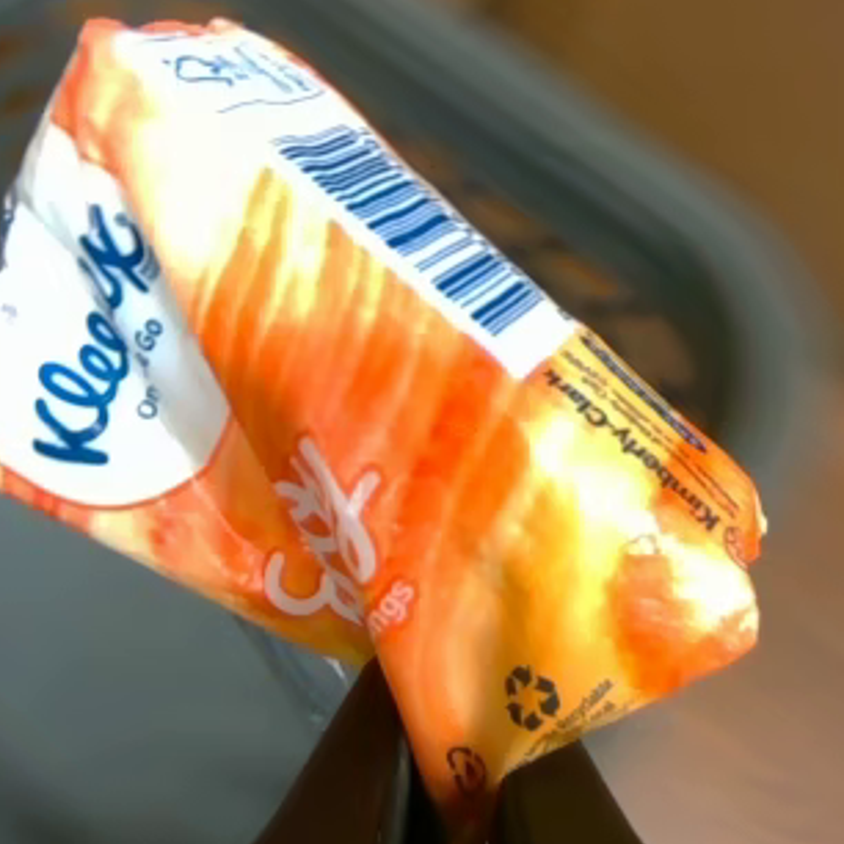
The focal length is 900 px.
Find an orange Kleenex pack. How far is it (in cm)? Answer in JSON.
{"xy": [285, 390], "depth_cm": 7.6}
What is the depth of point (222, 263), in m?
0.077
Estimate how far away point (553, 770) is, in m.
0.070
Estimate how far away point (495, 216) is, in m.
0.306
